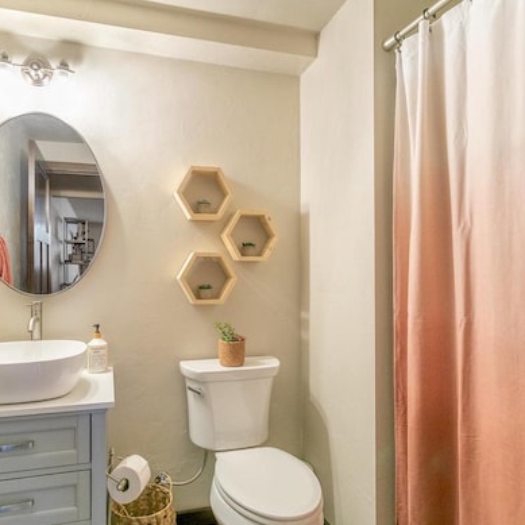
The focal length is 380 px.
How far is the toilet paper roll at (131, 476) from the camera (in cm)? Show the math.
Opposite edges: (129, 455), (129, 503)
Actual span ≈ 17.6 cm
Span in the image = 503 - 455 = 48 px
Depth = focal length * actual span / span in the image = 380 * 17.6 / 48 = 139.3 cm
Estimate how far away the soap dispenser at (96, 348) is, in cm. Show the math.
Opposite edges: (97, 323), (97, 373)
Actual span ≈ 21.5 cm
Span in the image = 373 - 323 = 50 px
Depth = focal length * actual span / span in the image = 380 * 21.5 / 50 = 163.4 cm
